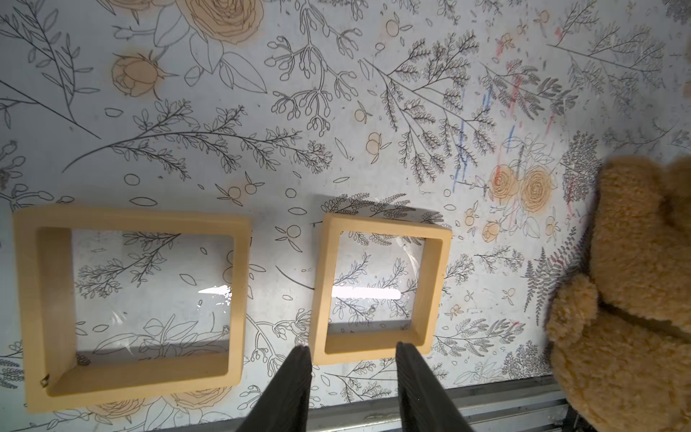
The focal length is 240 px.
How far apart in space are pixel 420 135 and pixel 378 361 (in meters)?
0.17

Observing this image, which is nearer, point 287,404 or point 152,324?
point 287,404

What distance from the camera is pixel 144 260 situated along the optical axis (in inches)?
5.27

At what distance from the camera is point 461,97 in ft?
0.59

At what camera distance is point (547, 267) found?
0.24 meters

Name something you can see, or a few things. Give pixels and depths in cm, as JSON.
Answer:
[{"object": "brown teddy bear", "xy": [636, 279], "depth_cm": 20.7}]

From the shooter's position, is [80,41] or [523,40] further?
[523,40]

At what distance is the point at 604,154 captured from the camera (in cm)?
24.2

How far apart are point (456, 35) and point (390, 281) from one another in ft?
0.57

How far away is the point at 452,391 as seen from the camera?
0.23 m

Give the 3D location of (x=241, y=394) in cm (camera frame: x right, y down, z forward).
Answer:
(-7.3, 11.2, 16.3)

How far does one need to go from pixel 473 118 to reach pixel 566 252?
173mm

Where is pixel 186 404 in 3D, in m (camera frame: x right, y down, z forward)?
(-0.104, 0.111, 0.153)

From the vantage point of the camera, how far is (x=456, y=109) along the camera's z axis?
7.12 inches

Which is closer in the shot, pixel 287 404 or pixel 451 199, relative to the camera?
pixel 287 404

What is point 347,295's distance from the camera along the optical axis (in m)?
0.18

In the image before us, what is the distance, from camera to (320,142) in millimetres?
154

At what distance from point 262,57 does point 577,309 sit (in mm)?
332
